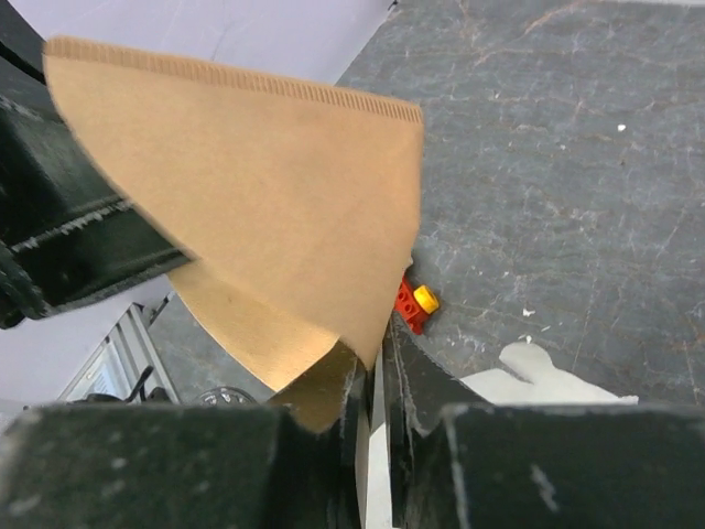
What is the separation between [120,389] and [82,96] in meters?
0.73

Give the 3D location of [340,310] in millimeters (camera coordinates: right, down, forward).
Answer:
(-3, 11, 120)

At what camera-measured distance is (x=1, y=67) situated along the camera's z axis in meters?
0.13

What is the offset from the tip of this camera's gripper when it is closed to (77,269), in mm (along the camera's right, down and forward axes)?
(-94, -16, 6)

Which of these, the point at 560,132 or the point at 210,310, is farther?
the point at 560,132

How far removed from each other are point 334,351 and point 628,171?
416 millimetres

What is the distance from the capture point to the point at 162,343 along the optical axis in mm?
739

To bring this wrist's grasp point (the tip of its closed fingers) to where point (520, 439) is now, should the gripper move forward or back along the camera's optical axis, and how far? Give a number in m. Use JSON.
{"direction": "back", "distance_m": 0.118}

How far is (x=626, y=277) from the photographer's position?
380mm

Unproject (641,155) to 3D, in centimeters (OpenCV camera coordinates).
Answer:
(26.4, -9.9, 41.7)

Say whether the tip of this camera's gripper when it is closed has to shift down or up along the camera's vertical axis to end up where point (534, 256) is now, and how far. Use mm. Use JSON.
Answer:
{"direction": "up", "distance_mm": 25}

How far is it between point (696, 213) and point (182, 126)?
1.334 feet

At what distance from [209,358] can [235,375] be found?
2.45 inches

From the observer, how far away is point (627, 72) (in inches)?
18.18

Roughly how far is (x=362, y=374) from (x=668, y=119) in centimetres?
45.5

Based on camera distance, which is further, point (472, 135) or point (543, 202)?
point (472, 135)

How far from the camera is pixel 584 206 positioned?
1.407ft

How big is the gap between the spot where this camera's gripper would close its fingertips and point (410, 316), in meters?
0.32

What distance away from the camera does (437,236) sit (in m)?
0.52

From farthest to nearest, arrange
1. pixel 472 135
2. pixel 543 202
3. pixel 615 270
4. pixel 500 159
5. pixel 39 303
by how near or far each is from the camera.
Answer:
1. pixel 472 135
2. pixel 500 159
3. pixel 543 202
4. pixel 615 270
5. pixel 39 303

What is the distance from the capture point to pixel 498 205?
48.6 cm

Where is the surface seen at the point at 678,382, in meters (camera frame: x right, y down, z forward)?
(0.237, 0.086, 0.329)

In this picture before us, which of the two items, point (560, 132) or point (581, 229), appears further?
point (560, 132)

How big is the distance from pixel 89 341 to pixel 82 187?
0.80 meters

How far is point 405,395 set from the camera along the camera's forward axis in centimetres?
8.2

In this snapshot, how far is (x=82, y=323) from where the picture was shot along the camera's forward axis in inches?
32.01

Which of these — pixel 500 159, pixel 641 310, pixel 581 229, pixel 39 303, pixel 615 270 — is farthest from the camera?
pixel 500 159
